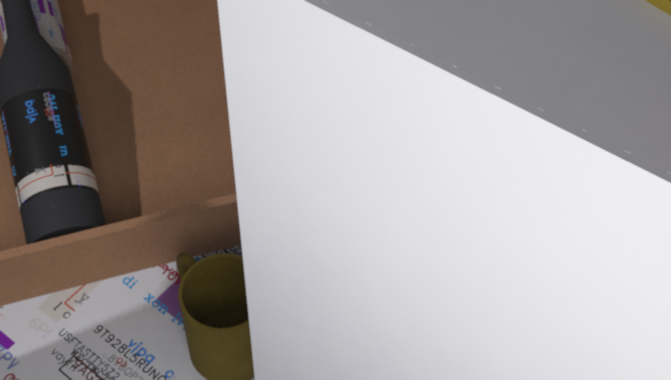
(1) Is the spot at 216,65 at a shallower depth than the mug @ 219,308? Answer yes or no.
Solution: no
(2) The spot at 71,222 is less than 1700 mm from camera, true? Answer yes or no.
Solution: yes
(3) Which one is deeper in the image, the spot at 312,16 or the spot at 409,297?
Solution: the spot at 409,297
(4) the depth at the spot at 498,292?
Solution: 492 mm
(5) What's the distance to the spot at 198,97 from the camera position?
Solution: 1218 mm
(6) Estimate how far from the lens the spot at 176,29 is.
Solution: 1277 mm
